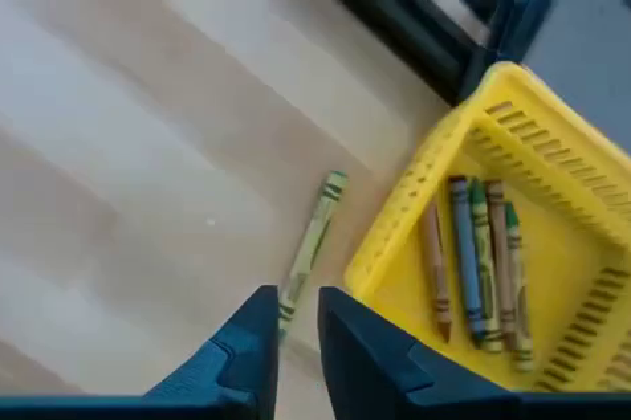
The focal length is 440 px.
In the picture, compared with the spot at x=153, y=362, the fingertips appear higher.
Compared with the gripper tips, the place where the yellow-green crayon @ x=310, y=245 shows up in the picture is higher.
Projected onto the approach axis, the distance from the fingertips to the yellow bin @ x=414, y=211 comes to 0.061 metres.
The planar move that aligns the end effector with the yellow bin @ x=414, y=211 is 0.045 metres right and 0.007 metres up.
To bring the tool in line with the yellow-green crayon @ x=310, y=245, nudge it right.
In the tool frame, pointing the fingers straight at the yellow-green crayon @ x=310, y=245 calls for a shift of 0.010 metres right and 0.021 metres down.
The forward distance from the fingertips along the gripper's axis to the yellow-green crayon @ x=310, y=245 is 0.098 metres.
